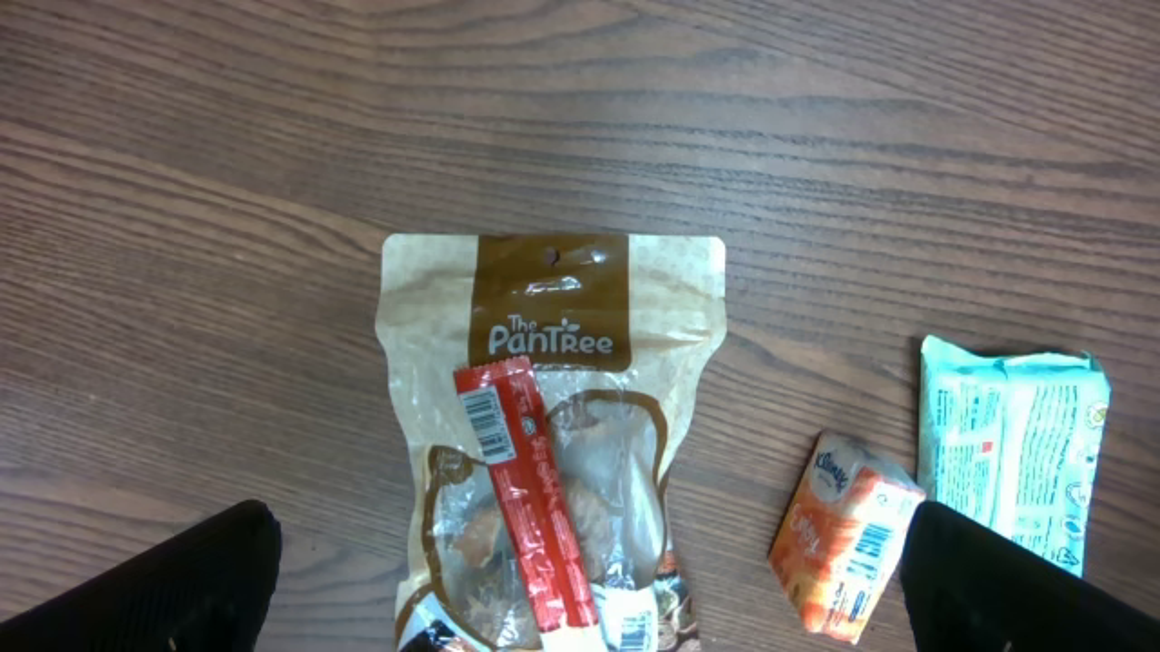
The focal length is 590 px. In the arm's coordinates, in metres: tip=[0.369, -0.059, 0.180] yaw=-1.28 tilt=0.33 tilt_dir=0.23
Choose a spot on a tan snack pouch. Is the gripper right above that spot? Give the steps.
Tan snack pouch: pixel (550, 363)
Where the gripper would land: (572, 357)
Error right in the picture ≈ -0.009 m
Error up in the picture ≈ -0.002 m
Picture right, in the arm's axes = (cos(yaw), sin(yaw)) = (cos(-1.28), sin(-1.28)) = (0.287, -0.958)
Picture up, in the arm's axes = (-sin(yaw), cos(yaw)) = (0.958, 0.287)
Move = error right × picture right + error up × picture up = -0.009 × (0.287, -0.958) + (-0.002) × (0.958, 0.287) = (-0.004, 0.008) m
Goal = tip + move = (0.369, -0.059) + (-0.004, 0.008) = (0.365, -0.051) m
Length of the move = √((-0.004)² + 0.008²) = 0.009 m
Lined up (within 0.02 m)? 0.009 < 0.02, so yes
